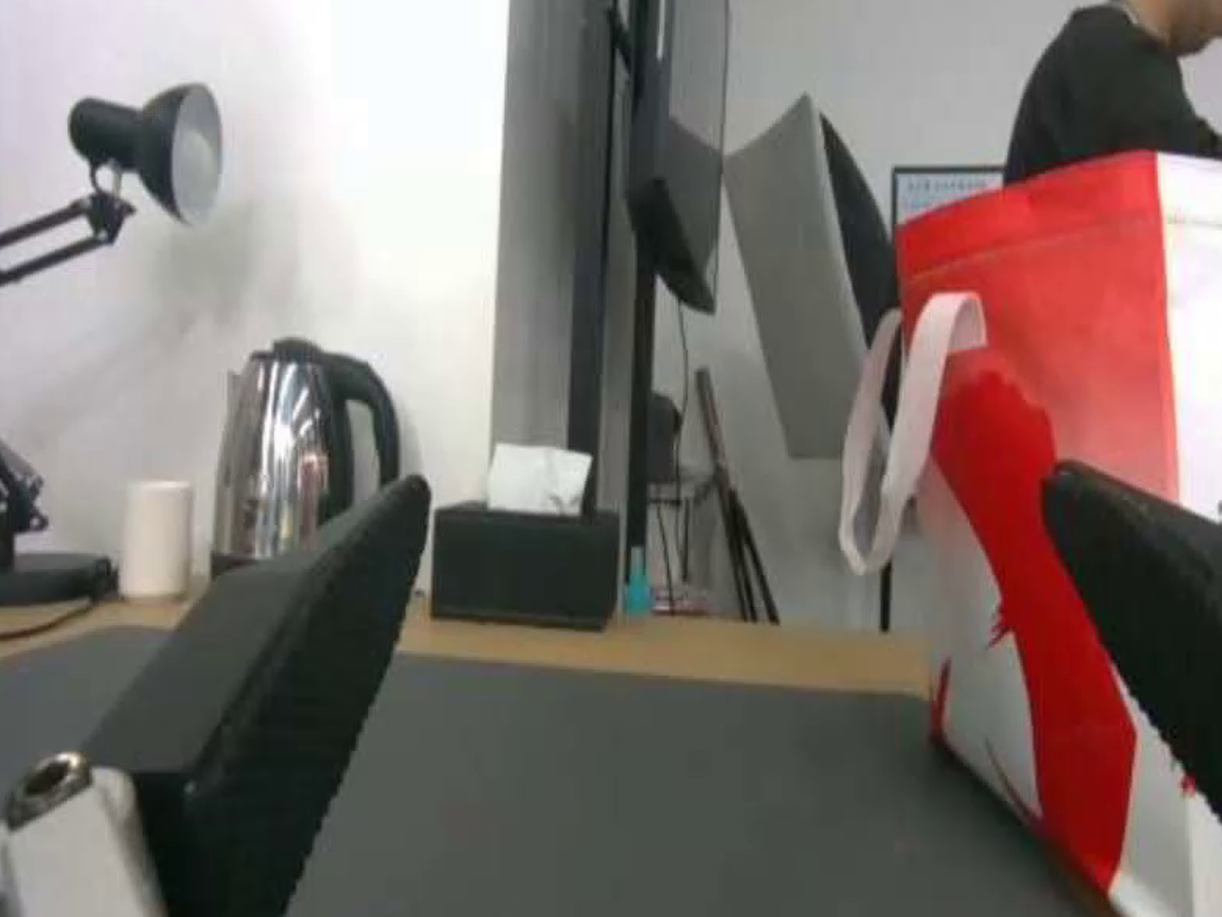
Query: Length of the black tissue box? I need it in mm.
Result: 206 mm
